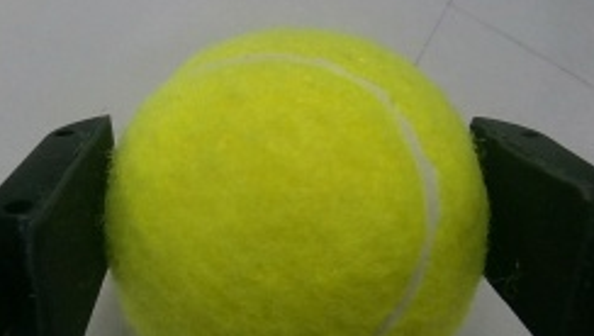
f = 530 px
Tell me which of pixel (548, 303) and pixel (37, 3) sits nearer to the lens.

pixel (548, 303)

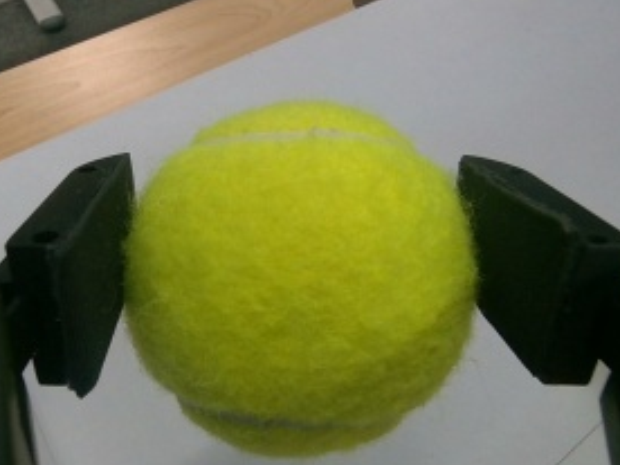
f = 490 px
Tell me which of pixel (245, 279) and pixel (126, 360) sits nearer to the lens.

pixel (245, 279)

